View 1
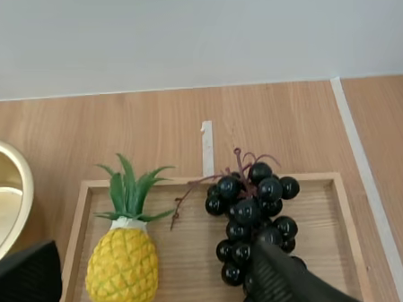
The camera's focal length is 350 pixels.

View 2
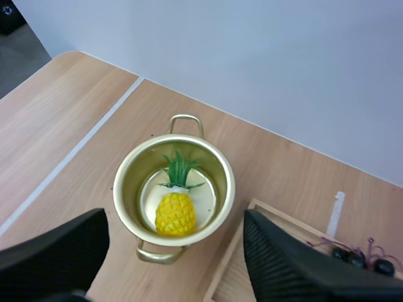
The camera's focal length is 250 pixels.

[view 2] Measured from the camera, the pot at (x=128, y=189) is 36 cm away.
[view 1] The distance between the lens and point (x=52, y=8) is 36 cm.
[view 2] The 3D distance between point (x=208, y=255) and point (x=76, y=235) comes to 30 cm.
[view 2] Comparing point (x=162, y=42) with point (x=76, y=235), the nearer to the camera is point (x=76, y=235).
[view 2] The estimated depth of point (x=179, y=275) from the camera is 34 cm.
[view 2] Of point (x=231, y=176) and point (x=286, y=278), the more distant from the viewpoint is point (x=231, y=176).
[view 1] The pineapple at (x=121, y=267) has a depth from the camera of 26 cm.
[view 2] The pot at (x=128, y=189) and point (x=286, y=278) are 32 cm apart.
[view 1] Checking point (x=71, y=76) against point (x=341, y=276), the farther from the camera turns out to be point (x=71, y=76).
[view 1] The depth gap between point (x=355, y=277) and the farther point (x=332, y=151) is 9 cm.
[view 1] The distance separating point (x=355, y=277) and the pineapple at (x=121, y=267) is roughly 19 cm.
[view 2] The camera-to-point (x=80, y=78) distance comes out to 54 cm.
